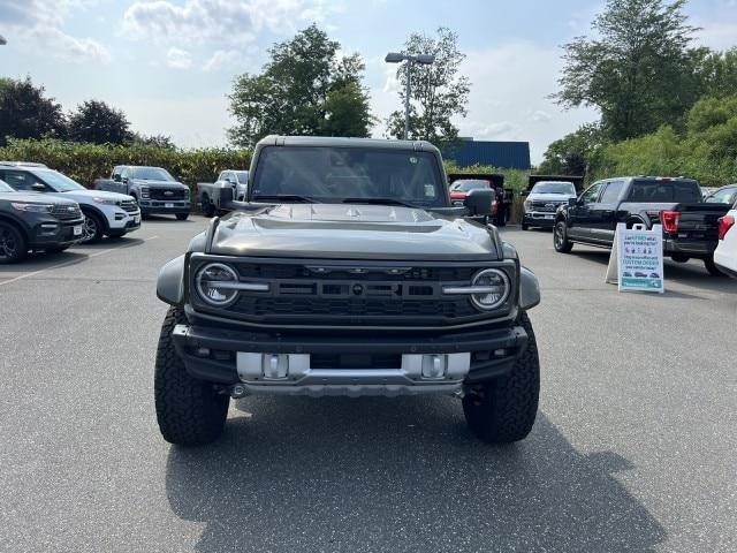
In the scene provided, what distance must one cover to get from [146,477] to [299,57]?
61263 mm

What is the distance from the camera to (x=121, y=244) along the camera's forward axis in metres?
13.9

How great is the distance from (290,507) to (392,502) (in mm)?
475

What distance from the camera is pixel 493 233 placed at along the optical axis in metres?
3.44

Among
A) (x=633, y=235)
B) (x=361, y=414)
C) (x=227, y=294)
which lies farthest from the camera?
(x=633, y=235)

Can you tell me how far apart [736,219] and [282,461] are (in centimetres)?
681

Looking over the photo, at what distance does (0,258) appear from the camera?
10625 millimetres

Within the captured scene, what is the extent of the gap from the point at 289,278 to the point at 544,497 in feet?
5.30

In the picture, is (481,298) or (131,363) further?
(131,363)

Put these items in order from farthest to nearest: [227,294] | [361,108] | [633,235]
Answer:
1. [361,108]
2. [633,235]
3. [227,294]

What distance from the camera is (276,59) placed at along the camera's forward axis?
2359 inches

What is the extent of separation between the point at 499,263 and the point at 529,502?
1145 millimetres

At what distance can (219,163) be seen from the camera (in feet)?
93.5

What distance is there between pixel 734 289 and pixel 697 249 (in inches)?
33.3

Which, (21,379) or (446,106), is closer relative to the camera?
(21,379)

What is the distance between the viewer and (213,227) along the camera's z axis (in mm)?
3285

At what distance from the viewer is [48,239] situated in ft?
35.3

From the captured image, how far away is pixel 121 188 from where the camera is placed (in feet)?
64.9

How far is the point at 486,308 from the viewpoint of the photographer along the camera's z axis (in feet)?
10.2

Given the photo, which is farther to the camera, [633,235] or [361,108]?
[361,108]

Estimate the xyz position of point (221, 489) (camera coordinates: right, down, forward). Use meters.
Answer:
(-0.72, 1.04, 3.15)

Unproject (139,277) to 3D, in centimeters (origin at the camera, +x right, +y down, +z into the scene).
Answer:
(-342, 1, 966)

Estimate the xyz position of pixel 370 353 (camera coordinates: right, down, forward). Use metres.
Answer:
(0.01, 0.35, 2.92)
